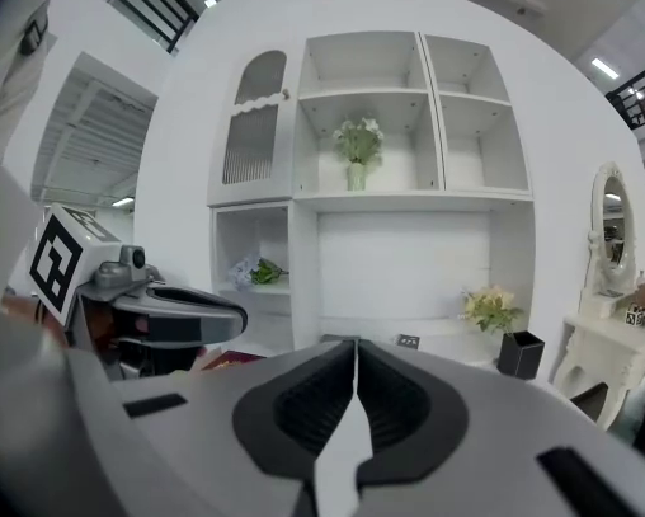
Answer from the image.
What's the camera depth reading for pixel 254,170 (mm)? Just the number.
526

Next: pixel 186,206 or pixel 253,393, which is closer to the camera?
pixel 253,393

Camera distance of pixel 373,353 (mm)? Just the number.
97

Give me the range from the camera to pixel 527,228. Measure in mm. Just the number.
362

